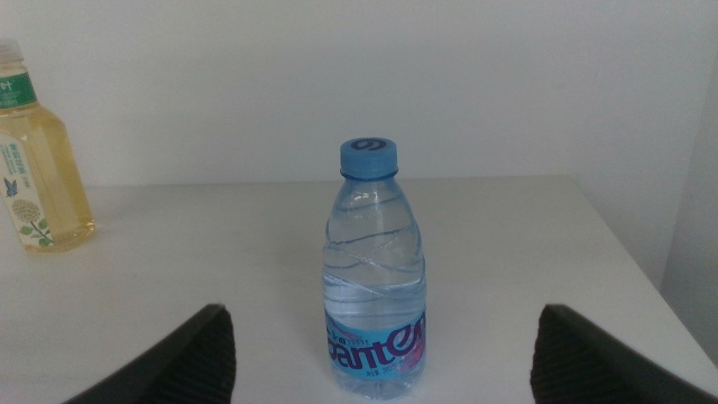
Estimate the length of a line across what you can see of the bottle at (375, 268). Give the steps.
Real size ≈ 5.9 cm
Endpoints: (323, 268), (424, 268)
Apparent size = 424 - 323 = 101 px
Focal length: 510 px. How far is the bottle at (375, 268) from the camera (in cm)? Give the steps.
Distance from the camera = focal length × real size / apparent size = 510 × 5.9 / 101 = 29.8 cm
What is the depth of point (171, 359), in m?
0.088
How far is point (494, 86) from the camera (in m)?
0.583
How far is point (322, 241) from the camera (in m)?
0.509
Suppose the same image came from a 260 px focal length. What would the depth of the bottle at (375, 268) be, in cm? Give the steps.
Distance from the camera = focal length × real size / apparent size = 260 × 5.9 / 101 = 15.2 cm
